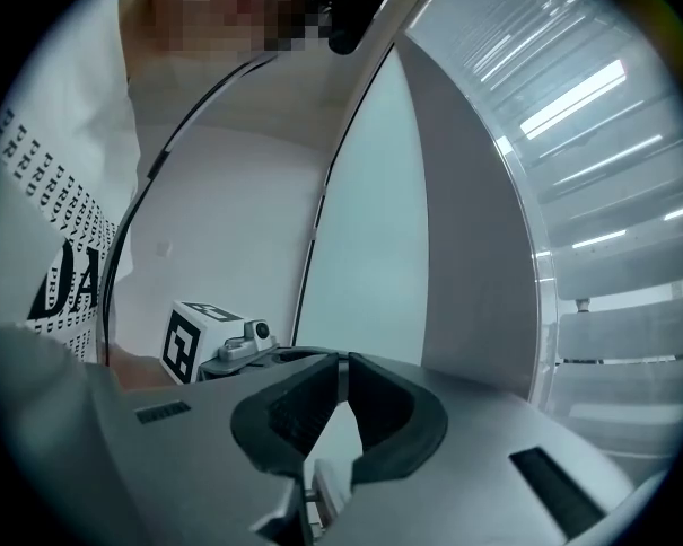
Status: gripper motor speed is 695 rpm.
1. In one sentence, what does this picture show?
It shows a fisheye view over a grey gripper with black jaws, facing a pale panel and a shiny white surface, with someone in a printed white top on the left.
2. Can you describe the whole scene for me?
A grey gripper with black jaw pads fills the bottom of a wide, fisheye view. Behind it are a pale panel, a plain wall and a glossy, ribbed white surface with bright light reflections on the right. On the left is a person in a white top with black lettering, near a white cube with black square markings.
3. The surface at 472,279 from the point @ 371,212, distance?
They're about 36.1 centimetres apart.
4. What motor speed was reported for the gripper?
The reported gripper motor speed is 695 rpm.
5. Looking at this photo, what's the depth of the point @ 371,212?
Around 43.0 centimetres.
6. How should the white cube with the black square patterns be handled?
Hold it by its edges so that the printed patterns stay clean and uncovered.
